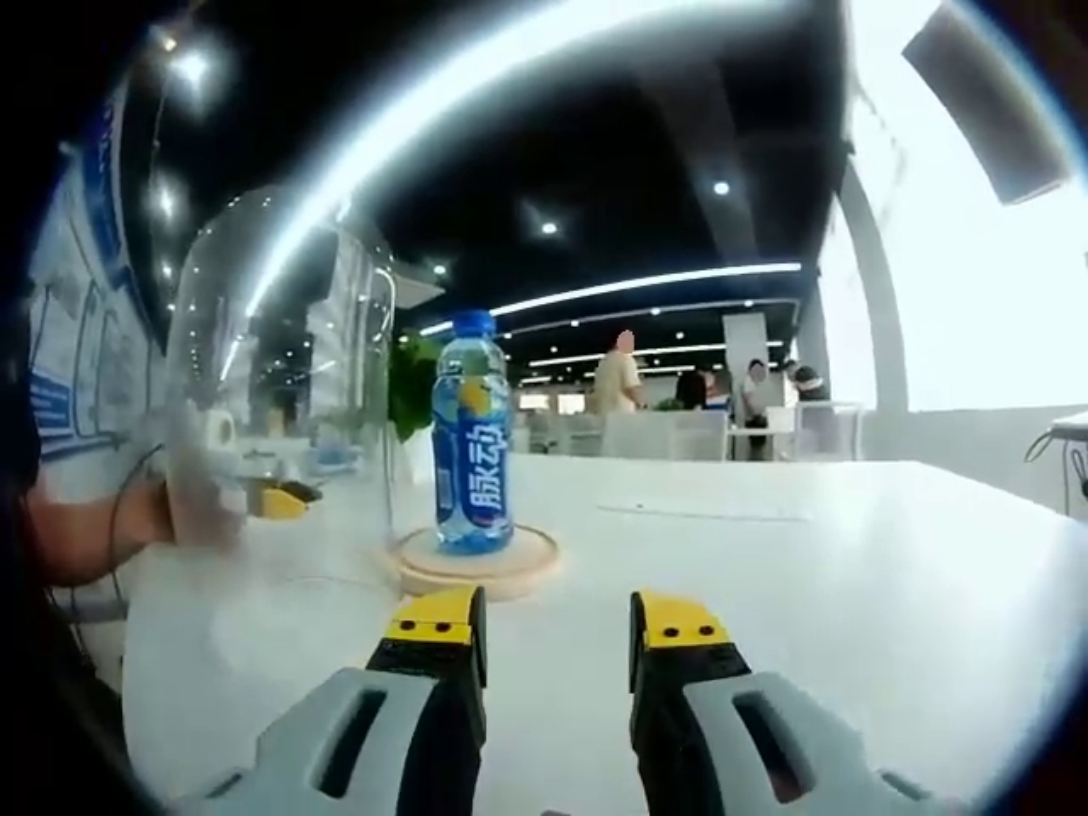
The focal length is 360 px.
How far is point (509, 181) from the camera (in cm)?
240.4
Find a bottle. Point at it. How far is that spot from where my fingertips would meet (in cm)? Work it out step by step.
Where the fingertips would meet: pixel (588, 564), depth: about 12.8 cm
Bottle: pixel (470, 398), depth: about 28.0 cm
Forward = object depth - fingertip depth = 28.0 - 12.8 = 15.2 cm
Right of the fingertips: about -8.2 cm
Down from the fingertips: about -7.1 cm
Distance = sqrt(forward^2 + right^2 + down^2) = sqrt(15.2^2 + (-8.2)^2 + (-7.1)^2) = 18.7 cm
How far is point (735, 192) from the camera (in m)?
2.366
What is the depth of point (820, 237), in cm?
264.8
